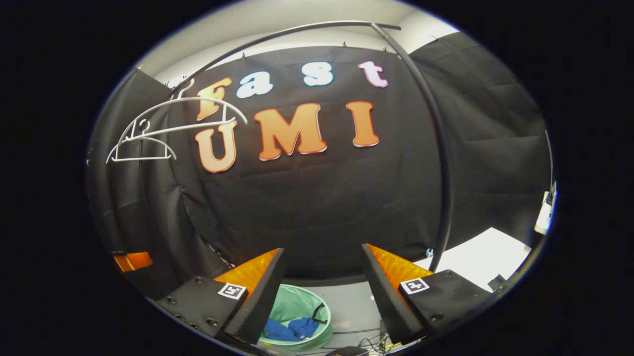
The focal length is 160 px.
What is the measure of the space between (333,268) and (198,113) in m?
1.53

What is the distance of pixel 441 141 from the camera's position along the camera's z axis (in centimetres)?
78.8

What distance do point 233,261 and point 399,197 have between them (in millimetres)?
1244

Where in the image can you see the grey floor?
(354, 309)

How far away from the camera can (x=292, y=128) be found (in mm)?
800

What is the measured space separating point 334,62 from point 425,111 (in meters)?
0.77

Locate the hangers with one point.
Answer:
[168,128]

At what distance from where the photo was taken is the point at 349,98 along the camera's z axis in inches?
32.27

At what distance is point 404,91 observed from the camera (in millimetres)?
854

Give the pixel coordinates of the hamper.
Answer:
(297, 306)

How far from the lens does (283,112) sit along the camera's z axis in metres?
0.79

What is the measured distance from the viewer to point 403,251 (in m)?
0.99

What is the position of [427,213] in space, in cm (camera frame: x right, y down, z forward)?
(78.3, 25.6, 93.2)

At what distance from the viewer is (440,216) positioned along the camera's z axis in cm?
88.3

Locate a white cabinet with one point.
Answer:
(480, 254)

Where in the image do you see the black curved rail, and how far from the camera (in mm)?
(444, 150), 787 mm

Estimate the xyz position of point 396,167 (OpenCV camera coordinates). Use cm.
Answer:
(47.1, -10.2, 88.2)

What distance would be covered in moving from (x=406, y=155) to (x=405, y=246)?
0.76m

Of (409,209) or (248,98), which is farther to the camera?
(409,209)

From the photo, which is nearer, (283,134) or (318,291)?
(283,134)

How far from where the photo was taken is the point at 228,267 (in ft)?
2.94

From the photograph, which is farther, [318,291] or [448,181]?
[318,291]
